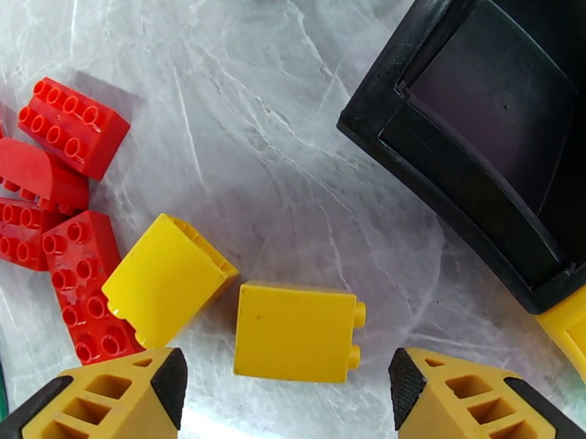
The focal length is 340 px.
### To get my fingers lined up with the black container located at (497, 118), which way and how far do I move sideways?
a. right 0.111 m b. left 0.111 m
a

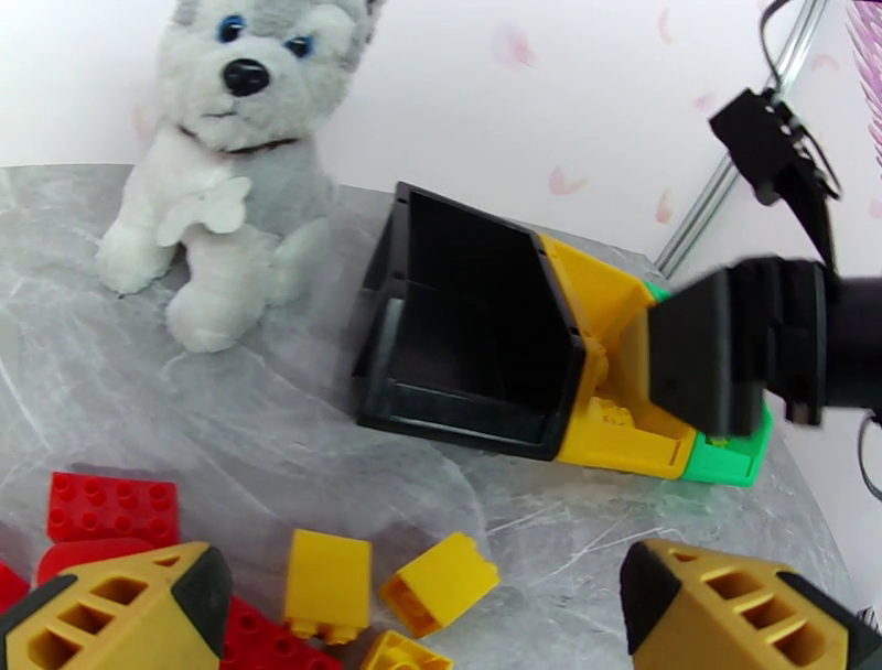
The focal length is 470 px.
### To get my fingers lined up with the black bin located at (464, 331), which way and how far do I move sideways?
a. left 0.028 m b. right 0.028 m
b

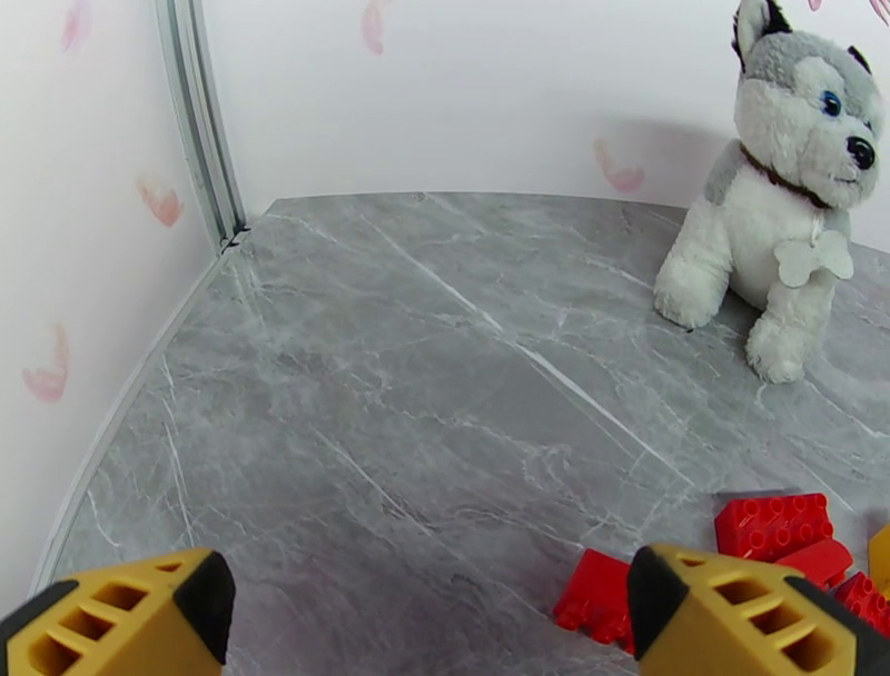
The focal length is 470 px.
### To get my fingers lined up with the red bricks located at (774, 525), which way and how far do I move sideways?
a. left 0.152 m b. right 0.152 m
b

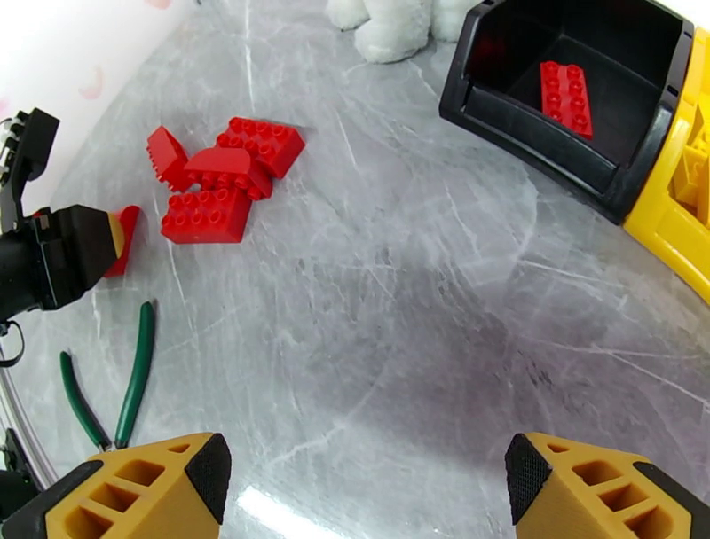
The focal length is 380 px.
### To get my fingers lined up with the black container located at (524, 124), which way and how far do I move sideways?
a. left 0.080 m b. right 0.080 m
b

